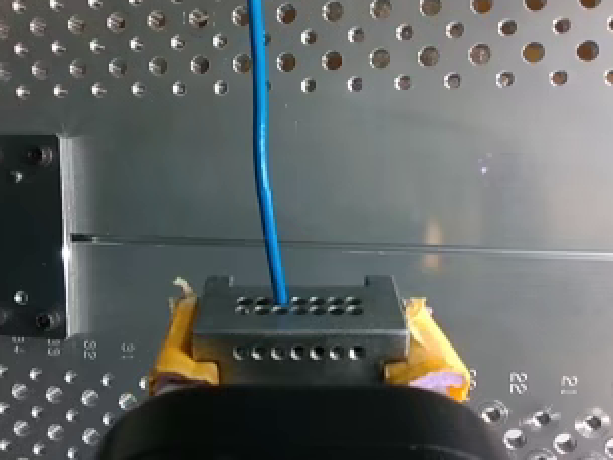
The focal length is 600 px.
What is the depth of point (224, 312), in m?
0.120
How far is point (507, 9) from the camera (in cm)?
24.1
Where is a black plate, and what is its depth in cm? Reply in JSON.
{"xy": [19, 236], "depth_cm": 29.7}
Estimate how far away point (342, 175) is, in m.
0.263
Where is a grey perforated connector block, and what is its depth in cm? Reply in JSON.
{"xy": [298, 318], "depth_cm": 11.7}
